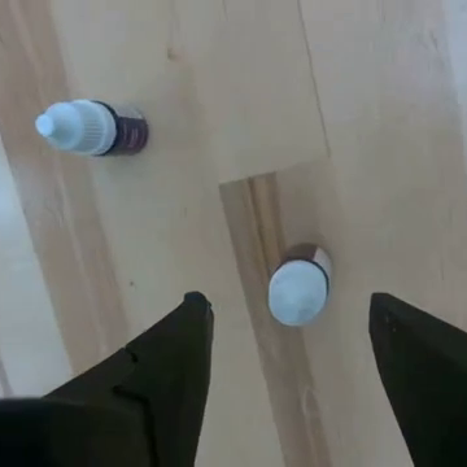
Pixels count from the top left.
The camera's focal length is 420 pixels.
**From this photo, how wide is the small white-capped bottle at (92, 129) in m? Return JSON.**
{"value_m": 0.017}

